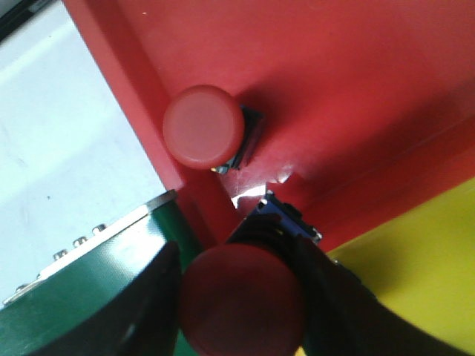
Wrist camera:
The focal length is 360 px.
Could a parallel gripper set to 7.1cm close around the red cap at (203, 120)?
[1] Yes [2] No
[1] Yes

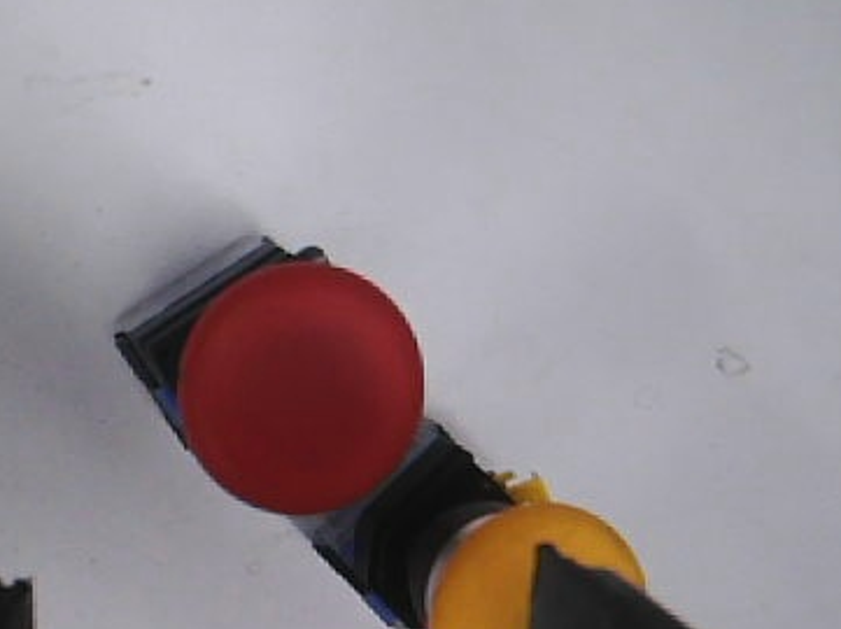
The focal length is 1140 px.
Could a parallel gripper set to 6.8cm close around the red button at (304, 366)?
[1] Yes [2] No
[1] Yes

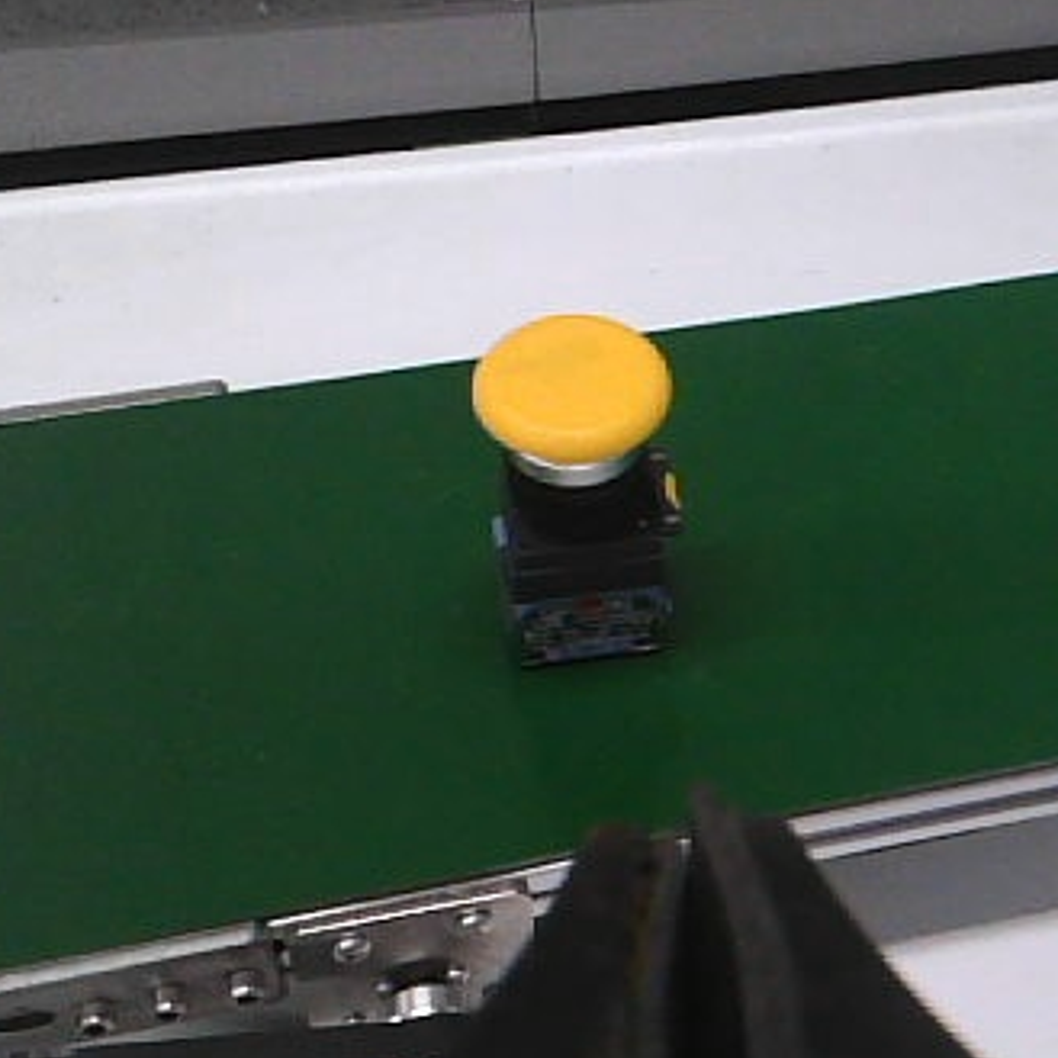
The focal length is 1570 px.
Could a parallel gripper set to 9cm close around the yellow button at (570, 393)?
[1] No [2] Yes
[2] Yes

